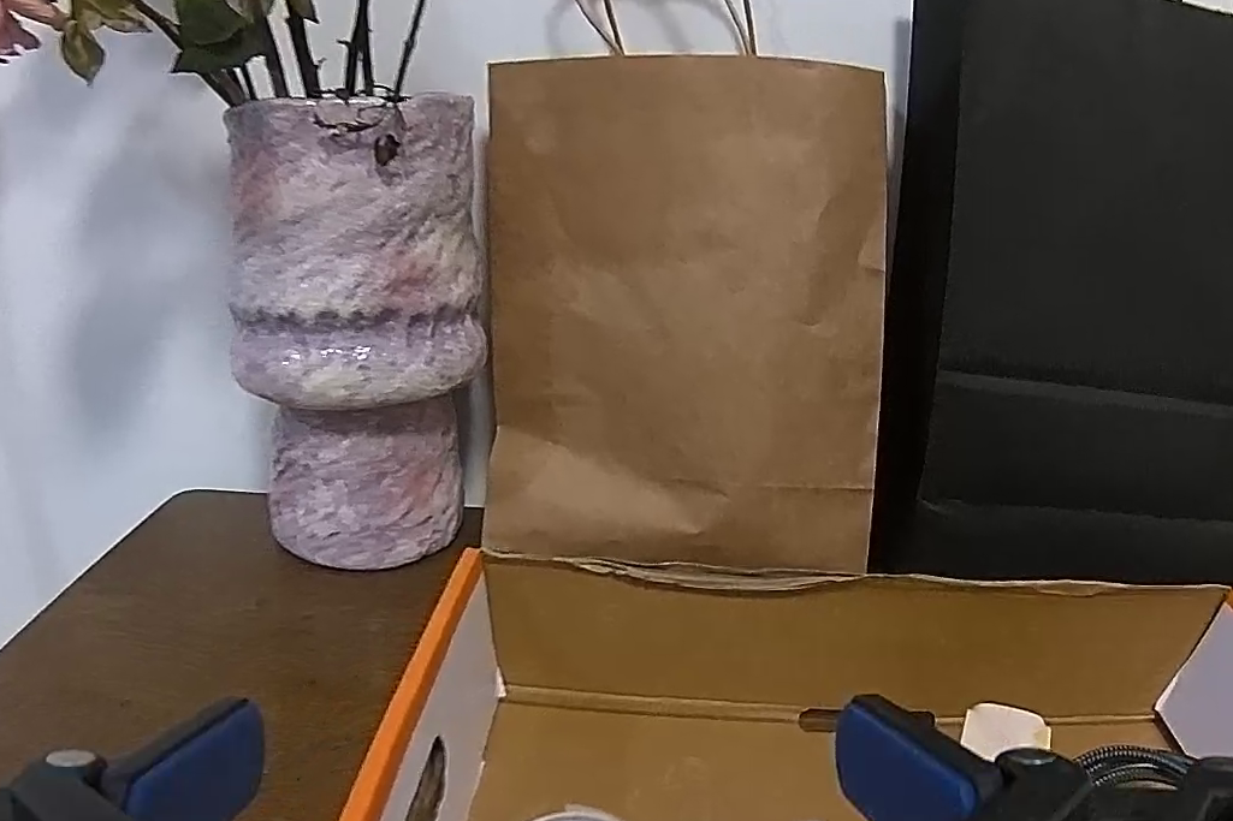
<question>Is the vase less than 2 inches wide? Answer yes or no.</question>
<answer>no</answer>
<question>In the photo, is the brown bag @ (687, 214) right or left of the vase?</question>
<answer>right</answer>
